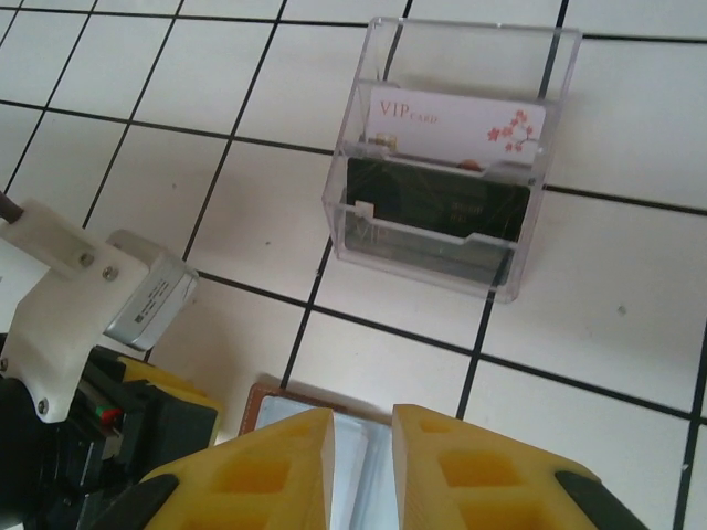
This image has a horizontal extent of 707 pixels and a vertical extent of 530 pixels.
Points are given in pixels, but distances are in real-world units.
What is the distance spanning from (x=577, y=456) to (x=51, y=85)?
48.9 centimetres

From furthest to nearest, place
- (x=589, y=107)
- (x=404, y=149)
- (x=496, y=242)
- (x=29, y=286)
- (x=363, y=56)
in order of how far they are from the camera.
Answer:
1. (x=29, y=286)
2. (x=363, y=56)
3. (x=589, y=107)
4. (x=404, y=149)
5. (x=496, y=242)

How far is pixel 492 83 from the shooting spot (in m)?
0.267

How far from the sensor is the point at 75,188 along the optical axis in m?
0.345

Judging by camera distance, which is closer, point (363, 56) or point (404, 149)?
point (404, 149)

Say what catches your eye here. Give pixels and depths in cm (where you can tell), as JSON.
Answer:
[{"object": "white VIP card", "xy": [457, 124], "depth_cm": 21.2}, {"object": "dark card", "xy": [436, 201], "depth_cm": 21.7}, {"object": "clear plastic stand", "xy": [443, 265]}]

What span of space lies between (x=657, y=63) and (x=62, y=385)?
332mm

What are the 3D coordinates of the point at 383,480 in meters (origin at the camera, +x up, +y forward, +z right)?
(-0.106, 0.217, 0.015)

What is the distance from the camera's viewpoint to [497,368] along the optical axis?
0.226 metres

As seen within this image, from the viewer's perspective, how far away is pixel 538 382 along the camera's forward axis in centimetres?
21.8

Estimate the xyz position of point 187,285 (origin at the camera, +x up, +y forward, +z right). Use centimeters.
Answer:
(-0.7, 19.4, -7.4)

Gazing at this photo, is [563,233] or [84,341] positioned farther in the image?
[563,233]

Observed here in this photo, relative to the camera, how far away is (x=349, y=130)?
0.231 metres

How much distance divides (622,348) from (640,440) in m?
0.042

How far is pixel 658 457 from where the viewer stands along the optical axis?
0.197 meters

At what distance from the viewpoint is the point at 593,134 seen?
0.242 metres

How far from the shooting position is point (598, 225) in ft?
0.752

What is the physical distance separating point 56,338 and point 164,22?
1.025 ft
